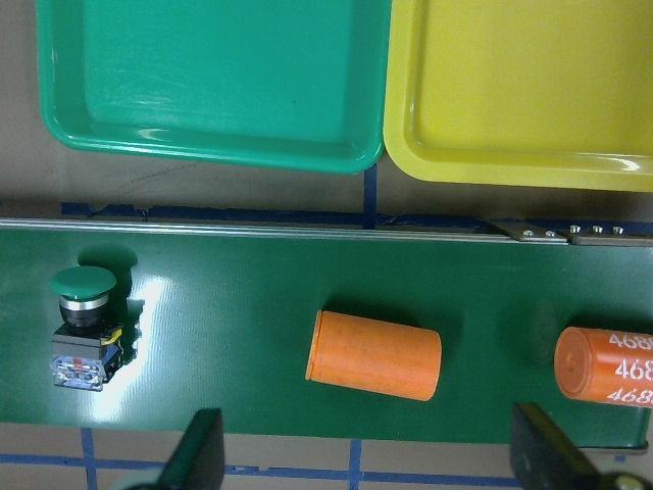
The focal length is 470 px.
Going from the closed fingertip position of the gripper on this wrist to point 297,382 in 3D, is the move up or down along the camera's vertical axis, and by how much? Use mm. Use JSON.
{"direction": "down", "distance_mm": 38}

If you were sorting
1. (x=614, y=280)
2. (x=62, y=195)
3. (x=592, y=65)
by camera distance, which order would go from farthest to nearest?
(x=62, y=195) → (x=592, y=65) → (x=614, y=280)

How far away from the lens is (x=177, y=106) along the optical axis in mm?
358

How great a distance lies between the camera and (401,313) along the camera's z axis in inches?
12.56

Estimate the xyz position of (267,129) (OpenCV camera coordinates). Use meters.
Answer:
(-0.046, -0.088, 0.361)

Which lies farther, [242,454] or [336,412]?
[242,454]

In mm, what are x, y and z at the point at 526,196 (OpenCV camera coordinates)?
(154, -38, 369)

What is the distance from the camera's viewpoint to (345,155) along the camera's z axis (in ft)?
1.13

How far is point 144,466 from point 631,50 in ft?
1.74

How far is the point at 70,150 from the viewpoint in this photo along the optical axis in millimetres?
371

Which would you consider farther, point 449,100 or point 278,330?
point 449,100

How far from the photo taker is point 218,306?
1.051ft

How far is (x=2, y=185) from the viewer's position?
1.243 ft

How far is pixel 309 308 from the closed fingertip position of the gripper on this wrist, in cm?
16.2

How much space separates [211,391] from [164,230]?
118 millimetres

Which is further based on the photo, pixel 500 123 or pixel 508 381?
pixel 500 123

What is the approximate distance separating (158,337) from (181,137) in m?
0.15

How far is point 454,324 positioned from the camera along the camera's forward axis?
31.9 centimetres

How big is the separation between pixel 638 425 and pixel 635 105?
231 mm

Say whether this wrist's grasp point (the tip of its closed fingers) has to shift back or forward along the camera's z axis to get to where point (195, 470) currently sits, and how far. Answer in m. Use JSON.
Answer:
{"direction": "back", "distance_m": 0.044}

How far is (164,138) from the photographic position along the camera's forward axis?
352 millimetres

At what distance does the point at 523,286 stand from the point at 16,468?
1.573 ft

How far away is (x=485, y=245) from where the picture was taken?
306mm

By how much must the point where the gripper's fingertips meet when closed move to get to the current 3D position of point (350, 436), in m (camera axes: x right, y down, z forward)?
(0.004, 0.080, 0.180)

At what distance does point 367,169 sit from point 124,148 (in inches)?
7.08

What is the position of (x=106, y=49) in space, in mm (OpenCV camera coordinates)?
(-164, -145, 350)

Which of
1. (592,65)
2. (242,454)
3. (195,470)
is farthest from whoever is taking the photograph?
(242,454)
